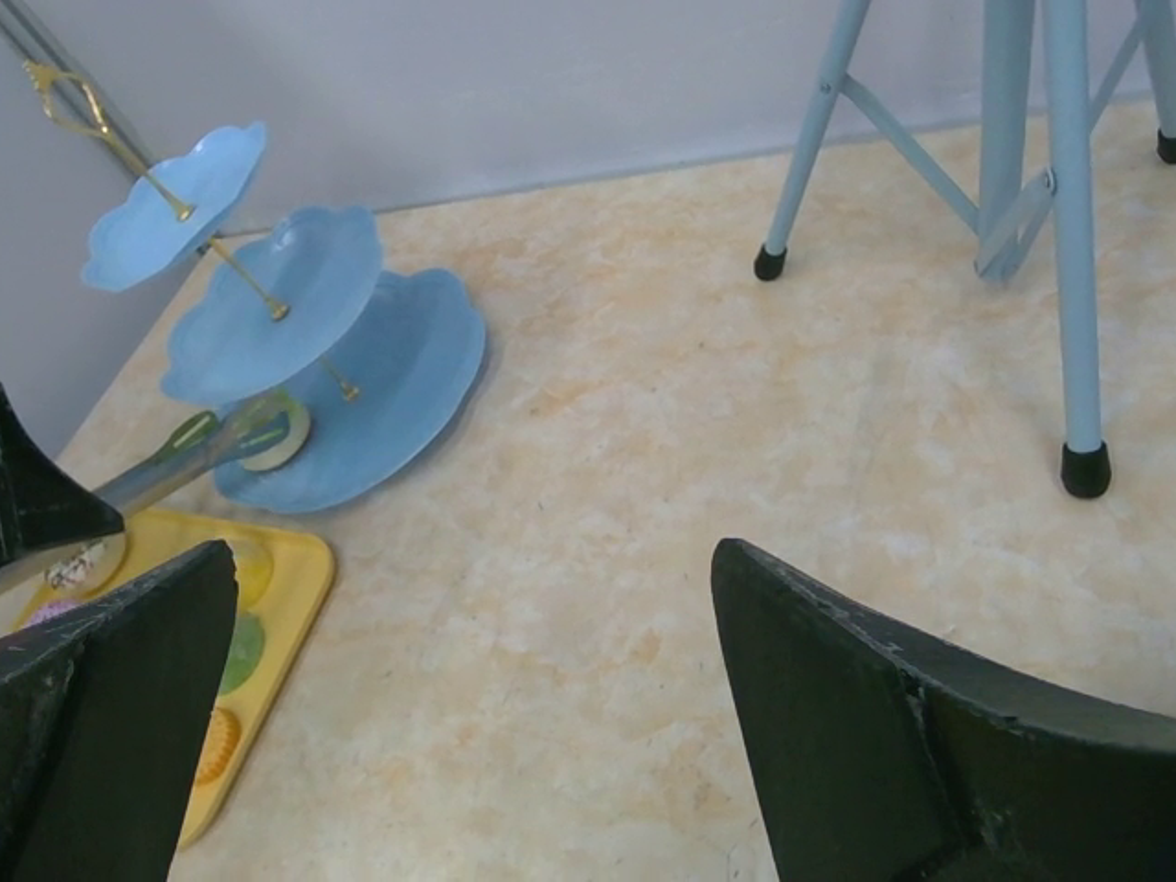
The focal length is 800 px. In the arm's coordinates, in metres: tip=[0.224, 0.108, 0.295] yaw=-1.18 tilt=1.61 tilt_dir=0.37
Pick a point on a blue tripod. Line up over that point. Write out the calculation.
Blue tripod: pixel (1006, 221)
Going straight down, the gripper lands: below the picture
Error right in the picture ≈ 0.198 m
Error up in the picture ≈ 0.255 m
Picture right, in the arm's axes = (cos(yaw), sin(yaw)) = (cos(-1.18), sin(-1.18)) = (0.381, -0.925)
Picture up, in the arm's axes = (-sin(yaw), cos(yaw)) = (0.925, 0.381)
Move = error right × picture right + error up × picture up = 0.198 × (0.381, -0.925) + 0.255 × (0.925, 0.381) = (0.311, -0.086) m
Goal = tip + move = (0.224, 0.108) + (0.311, -0.086) = (0.535, 0.022) m
Length of the move = √(0.311² + (-0.086)²) = 0.323 m
Already lined up (within 0.02 m)? 0.323 ≥ 0.02, so no
